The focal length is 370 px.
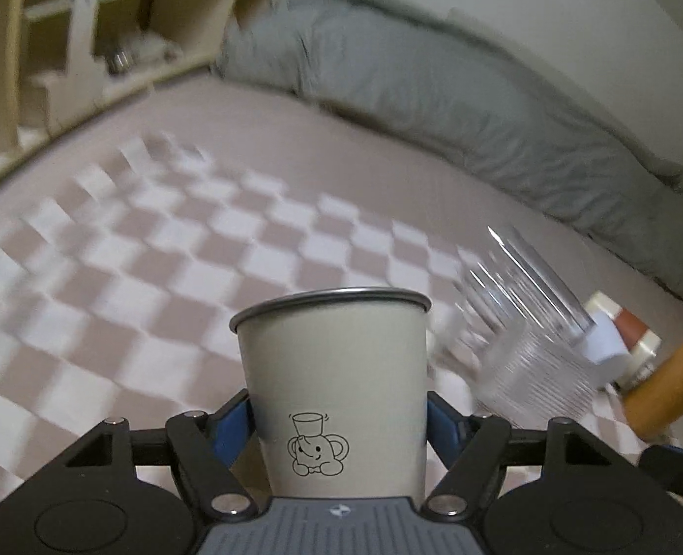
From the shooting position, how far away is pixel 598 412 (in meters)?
0.292

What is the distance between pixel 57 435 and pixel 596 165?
1.339m

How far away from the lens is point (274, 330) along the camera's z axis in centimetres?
10.8

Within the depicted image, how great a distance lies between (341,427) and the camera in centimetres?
10.1

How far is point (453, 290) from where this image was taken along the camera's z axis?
344mm

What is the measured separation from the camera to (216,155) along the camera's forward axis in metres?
0.501

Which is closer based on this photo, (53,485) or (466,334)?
(53,485)

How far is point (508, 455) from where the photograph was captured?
0.086 meters

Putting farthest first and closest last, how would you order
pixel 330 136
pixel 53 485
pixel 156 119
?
1. pixel 330 136
2. pixel 156 119
3. pixel 53 485

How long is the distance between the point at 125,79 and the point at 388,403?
744 millimetres

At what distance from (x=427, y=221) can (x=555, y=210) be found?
0.575 meters

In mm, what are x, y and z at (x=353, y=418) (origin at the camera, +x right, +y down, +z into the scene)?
(3, 41, 102)

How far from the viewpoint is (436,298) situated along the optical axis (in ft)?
1.071

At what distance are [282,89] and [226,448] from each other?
2.899ft

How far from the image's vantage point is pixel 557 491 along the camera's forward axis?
0.054 m

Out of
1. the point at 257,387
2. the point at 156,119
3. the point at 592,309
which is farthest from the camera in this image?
the point at 156,119

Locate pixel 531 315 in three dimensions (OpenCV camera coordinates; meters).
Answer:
(0.163, 0.030, 0.284)

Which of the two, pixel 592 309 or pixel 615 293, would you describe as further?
pixel 615 293

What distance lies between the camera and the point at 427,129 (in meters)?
0.842

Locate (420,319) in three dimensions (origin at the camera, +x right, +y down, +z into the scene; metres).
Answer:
(0.026, 0.014, 0.118)

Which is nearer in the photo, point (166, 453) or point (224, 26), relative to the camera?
point (166, 453)

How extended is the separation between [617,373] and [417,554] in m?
0.376

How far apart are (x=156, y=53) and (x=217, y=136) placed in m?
0.346
